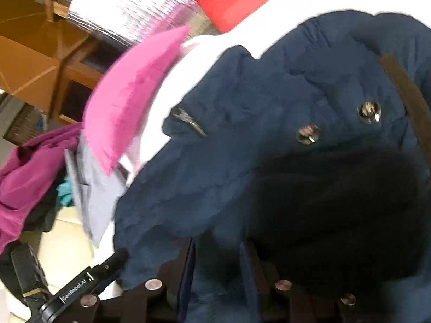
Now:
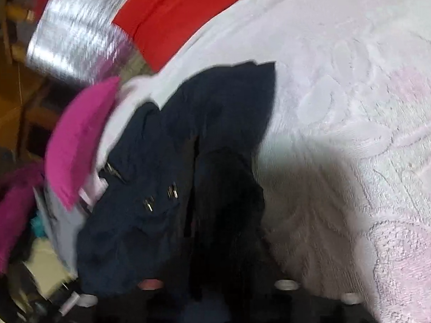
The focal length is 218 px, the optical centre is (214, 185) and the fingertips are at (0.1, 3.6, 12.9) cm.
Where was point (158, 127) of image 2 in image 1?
[269, 66]
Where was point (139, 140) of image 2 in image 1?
[235, 82]
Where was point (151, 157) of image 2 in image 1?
[264, 98]
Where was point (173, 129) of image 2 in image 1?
[301, 65]
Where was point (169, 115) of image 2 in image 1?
[288, 52]
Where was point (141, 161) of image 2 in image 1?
[241, 106]
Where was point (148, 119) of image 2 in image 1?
[246, 61]
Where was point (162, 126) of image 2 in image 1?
[277, 65]
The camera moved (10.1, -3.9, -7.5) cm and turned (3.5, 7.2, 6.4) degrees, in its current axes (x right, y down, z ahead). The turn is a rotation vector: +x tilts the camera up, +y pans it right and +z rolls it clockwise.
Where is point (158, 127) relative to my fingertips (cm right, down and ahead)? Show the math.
In image 1: (269, 66)
Lens distortion: too large to triangulate
Depth by eye ~ 29.8 cm
Right of the camera ~ -8.0 cm
Down from the camera ~ -8.4 cm
Offset = (right, down, depth) - fingertips = (-8.0, -8.4, 29.8) - (0.1, 3.6, 12.9) = (-8.1, -12.0, 16.9) cm
Would closing now pinch that exact spot? no
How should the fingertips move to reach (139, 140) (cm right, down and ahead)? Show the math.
In image 1: (235, 82)
Lens distortion: too large to triangulate
Depth by eye ~ 32.6 cm
Right of the camera ~ -11.8 cm
Down from the camera ~ -7.3 cm
Offset = (right, down, depth) - fingertips = (-11.8, -7.3, 32.6) - (0.1, 3.6, 12.9) = (-11.9, -10.9, 19.7) cm
Would closing now pinch that exact spot? no
